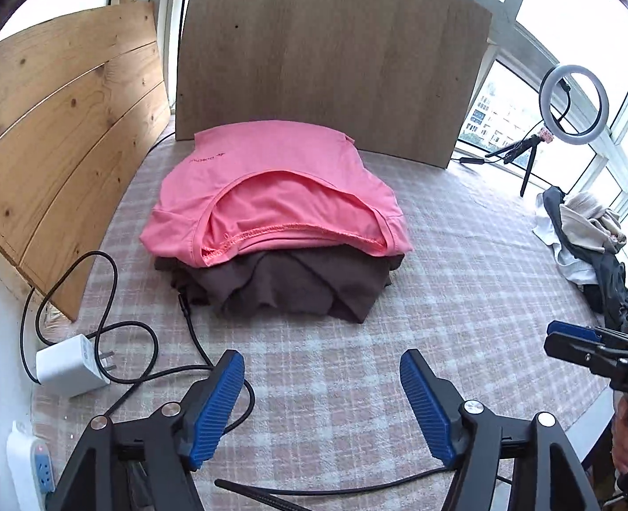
The 3D distance between the folded brown garment at pixel (291,286) and the folded pink shirt at pixel (278,189) comes to nine centimetres.
The straight-line distance between point (127,156) and point (285,416) is thirty-four centimetres.
The z-distance from the camera to the folded brown garment at pixel (291,286) is twenty-two centimetres.
